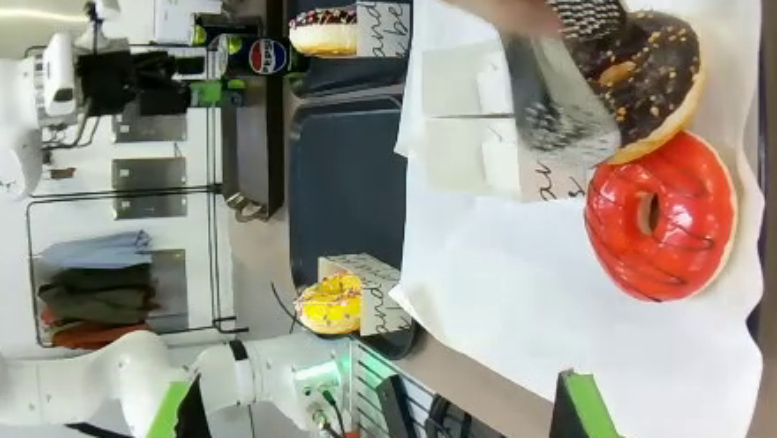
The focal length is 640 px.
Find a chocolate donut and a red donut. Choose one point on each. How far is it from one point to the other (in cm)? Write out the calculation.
Chocolate donut: at (318, 32), depth ≈ 59.1 cm
Red donut: at (661, 211), depth ≈ 30.5 cm
Gap across the image ≈ 25.6 cm
Depth gap = 59.1 − 30.5 = 28.6 cm
Distance = √(gap across the image² + depth gap²) = √(25.6² + 28.6²) = 38.4 cm
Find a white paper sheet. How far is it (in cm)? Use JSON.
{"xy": [507, 281], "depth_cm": 45.3}
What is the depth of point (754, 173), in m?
0.275
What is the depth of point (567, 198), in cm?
40.2
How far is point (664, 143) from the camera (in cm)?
30.3
